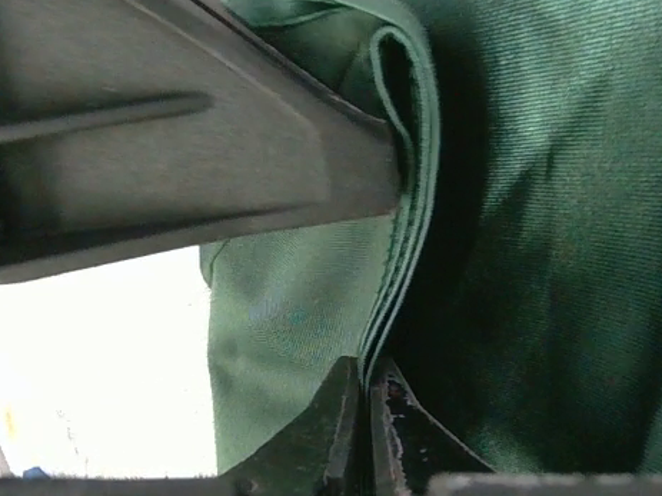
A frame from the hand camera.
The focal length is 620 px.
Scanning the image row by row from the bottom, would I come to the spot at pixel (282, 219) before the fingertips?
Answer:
no
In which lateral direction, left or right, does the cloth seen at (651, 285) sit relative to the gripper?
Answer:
right
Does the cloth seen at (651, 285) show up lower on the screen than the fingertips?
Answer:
no
